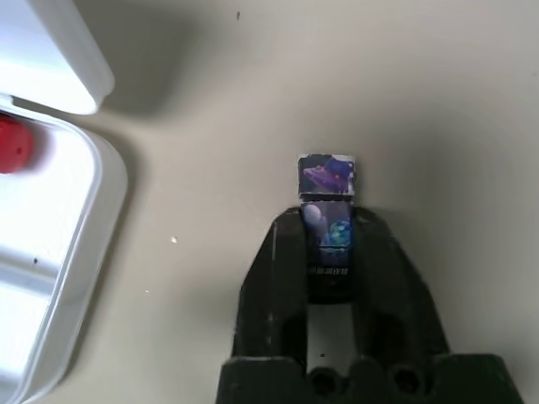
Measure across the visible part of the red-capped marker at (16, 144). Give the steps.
Actual size ≈ 1.5 cm
Endpoints: (16, 120), (16, 170)
Apparent size = 170 - 120 = 50 px
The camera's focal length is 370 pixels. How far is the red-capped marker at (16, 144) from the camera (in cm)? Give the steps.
Distance = focal length * actual size / apparent size = 370 * 1.5 / 50 = 11.1 cm
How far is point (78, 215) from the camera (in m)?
0.113
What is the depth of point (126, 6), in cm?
12.6
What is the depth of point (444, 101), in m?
0.120
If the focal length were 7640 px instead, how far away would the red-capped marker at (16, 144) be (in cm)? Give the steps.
Distance = focal length * actual size / apparent size = 7640 * 1.5 / 50 = 229.2 cm
